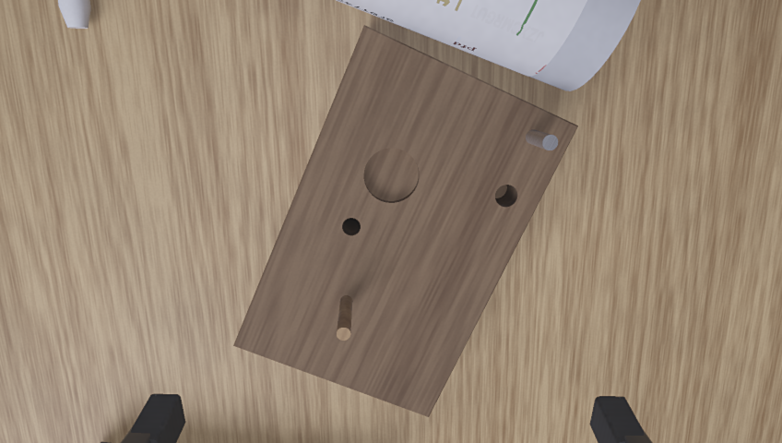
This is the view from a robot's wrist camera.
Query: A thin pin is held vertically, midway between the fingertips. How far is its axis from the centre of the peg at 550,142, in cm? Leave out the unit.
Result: 7.8
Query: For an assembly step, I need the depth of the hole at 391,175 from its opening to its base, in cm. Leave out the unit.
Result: 0.3
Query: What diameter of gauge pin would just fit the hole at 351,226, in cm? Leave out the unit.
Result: 0.7
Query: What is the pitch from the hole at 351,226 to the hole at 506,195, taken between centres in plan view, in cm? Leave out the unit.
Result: 5.8
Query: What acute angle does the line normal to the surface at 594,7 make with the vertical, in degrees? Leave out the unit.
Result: 10
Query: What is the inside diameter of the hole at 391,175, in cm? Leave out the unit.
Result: 2.0
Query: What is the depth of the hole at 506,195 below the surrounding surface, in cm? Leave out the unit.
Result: 1.6
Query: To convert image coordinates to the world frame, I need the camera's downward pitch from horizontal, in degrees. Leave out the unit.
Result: 75
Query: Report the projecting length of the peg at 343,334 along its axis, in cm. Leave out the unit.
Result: 2.8
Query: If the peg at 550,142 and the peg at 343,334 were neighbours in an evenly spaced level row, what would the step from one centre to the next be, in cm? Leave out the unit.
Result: 9.2
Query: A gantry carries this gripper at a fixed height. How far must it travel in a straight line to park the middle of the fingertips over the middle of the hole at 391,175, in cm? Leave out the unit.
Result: 4.2
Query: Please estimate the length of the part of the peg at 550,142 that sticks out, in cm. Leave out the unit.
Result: 1.9
